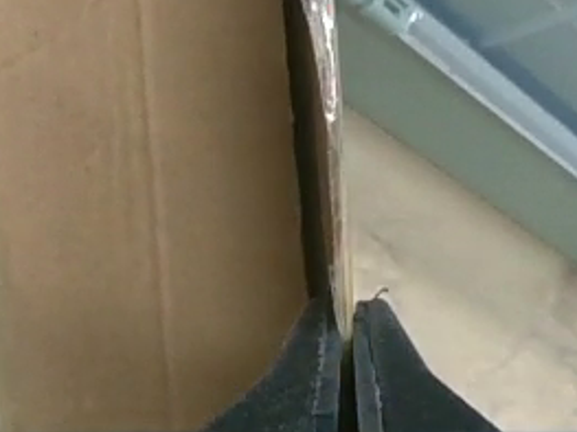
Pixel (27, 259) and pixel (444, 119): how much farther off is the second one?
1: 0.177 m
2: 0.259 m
2

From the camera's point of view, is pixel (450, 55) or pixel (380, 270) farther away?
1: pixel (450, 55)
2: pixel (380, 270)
2

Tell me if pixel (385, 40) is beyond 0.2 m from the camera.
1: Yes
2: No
1

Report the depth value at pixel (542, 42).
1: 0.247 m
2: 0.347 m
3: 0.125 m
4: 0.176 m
2

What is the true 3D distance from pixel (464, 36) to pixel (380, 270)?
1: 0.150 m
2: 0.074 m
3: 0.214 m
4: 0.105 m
1

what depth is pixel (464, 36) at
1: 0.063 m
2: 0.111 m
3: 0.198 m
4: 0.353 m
4

